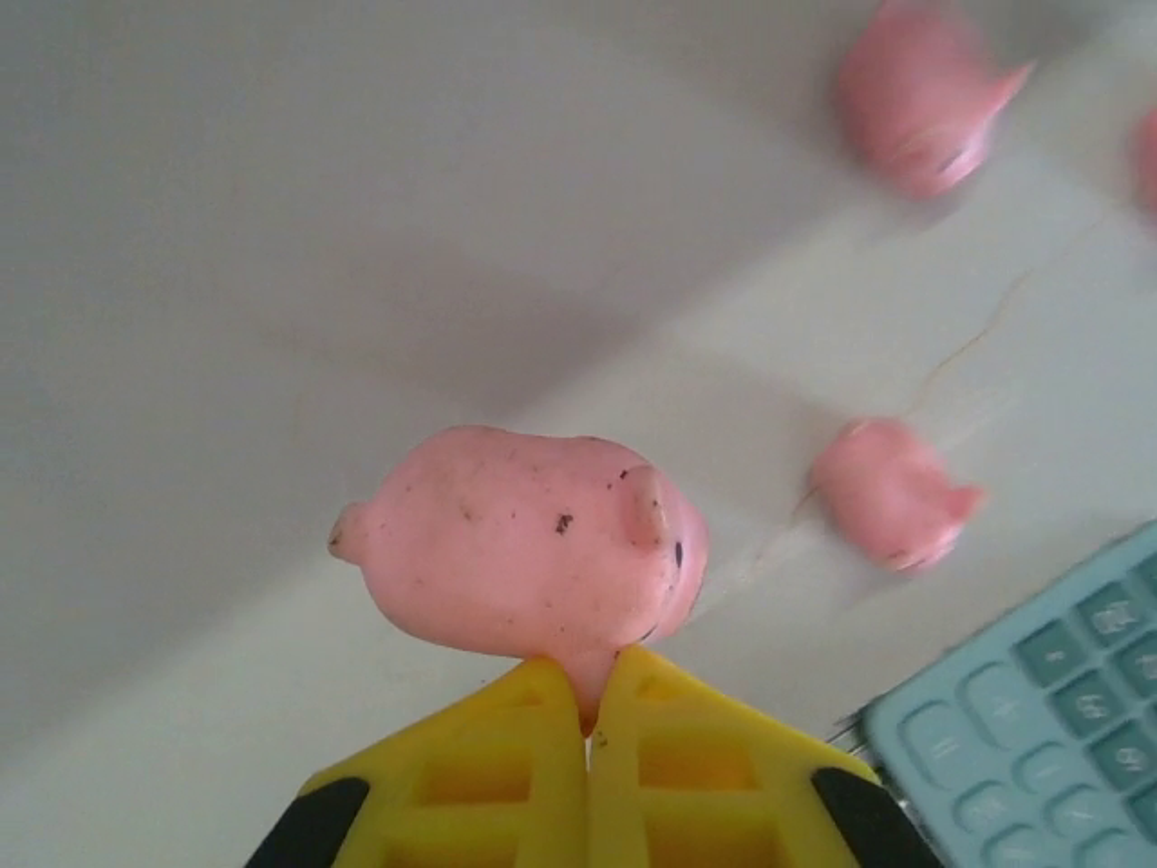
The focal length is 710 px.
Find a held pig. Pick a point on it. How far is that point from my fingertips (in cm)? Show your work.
Where the fingertips would meet: pixel (591, 697), depth ≈ 9.4 cm
Held pig: pixel (525, 559), depth ≈ 8.6 cm
Ahead = object depth - fingertip depth = 8.6 - 9.4 = -0.8 cm
Right of the fingertips ≈ -0.8 cm
Down from the fingertips ≈ -2.0 cm
Total distance = sqrt(ahead^2 + right^2 + down^2) = sqrt((-0.8)^2 + (-0.8)^2 + (-2.0)^2) = 2.3 cm
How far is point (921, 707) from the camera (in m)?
0.21
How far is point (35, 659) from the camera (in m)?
0.20
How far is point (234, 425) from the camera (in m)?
0.20
